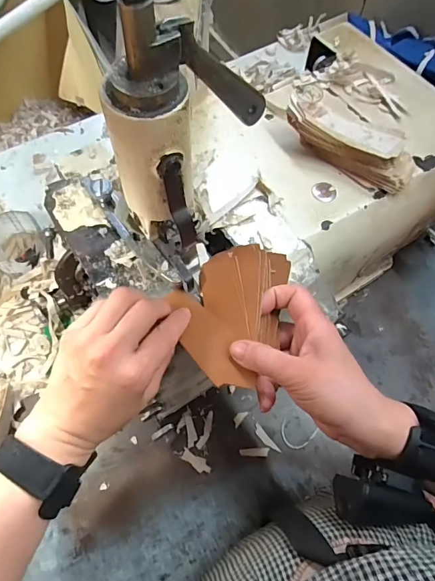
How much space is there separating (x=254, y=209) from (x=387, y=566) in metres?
0.296

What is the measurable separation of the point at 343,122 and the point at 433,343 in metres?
0.278

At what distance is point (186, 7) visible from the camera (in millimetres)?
285

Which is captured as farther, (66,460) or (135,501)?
(135,501)

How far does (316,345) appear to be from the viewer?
0.291 metres

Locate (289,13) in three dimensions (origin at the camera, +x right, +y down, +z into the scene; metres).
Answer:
(0.147, -0.565, 0.848)

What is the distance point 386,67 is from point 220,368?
1.406 ft

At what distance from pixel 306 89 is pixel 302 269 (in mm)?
230

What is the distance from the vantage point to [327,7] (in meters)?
0.771

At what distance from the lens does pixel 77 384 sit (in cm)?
26.4

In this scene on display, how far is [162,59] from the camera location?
0.681 ft

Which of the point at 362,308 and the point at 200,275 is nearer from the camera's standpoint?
the point at 200,275

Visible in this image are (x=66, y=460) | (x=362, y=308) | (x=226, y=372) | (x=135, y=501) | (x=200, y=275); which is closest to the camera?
(x=66, y=460)

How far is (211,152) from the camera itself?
1.372 ft

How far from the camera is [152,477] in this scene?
0.407 m

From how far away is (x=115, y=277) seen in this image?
35.7 centimetres

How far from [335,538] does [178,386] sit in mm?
205

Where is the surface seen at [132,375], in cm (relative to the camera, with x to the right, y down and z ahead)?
(-5.5, 5.6, 25.6)

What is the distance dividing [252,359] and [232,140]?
258 millimetres

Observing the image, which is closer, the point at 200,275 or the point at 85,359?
the point at 85,359

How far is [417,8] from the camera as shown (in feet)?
2.132

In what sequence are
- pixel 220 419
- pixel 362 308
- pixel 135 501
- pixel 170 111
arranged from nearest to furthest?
pixel 170 111 < pixel 135 501 < pixel 220 419 < pixel 362 308

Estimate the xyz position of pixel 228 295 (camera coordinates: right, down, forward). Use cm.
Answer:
(0.9, 0.5, 33.1)
